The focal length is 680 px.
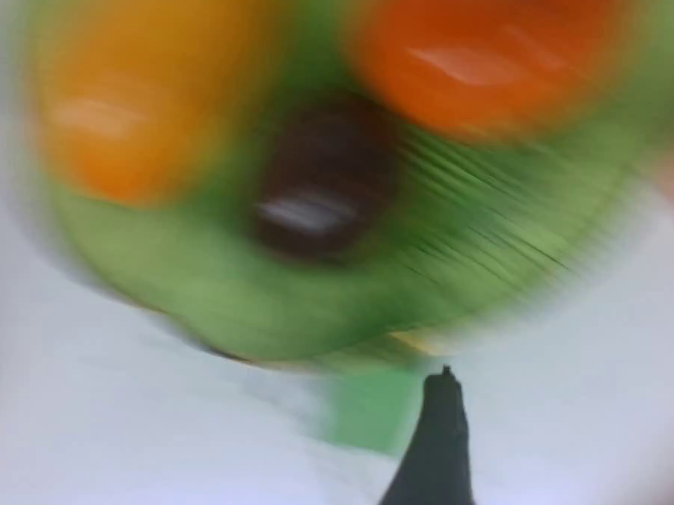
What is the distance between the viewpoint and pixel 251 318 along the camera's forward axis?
9.80 inches

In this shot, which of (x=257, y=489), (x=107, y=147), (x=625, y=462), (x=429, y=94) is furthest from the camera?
(x=257, y=489)

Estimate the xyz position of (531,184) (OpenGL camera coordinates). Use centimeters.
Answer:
(6.8, 2.4, -23.3)

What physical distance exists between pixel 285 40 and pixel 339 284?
0.293ft

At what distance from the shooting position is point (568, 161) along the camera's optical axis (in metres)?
0.229

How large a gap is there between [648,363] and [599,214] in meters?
0.066

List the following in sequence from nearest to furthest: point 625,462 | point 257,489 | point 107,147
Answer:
1. point 107,147
2. point 625,462
3. point 257,489

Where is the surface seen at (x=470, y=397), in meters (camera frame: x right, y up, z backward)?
(0.052, -0.057, -0.264)

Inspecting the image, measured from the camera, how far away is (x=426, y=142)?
0.782 ft

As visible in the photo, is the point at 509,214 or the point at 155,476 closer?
the point at 509,214

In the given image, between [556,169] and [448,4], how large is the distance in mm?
72

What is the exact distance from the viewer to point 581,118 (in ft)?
0.748

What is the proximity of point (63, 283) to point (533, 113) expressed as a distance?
206 mm

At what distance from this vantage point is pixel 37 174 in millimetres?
245

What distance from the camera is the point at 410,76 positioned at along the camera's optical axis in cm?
20.1

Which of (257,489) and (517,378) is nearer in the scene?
(517,378)

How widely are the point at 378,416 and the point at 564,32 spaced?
0.142m

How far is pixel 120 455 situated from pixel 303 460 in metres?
0.082

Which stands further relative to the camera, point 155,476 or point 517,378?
point 155,476

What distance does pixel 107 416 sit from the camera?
298 millimetres

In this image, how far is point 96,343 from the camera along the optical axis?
29.6cm

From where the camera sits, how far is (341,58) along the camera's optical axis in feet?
0.795

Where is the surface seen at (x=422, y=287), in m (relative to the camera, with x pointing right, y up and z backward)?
(0.030, -0.012, -0.239)
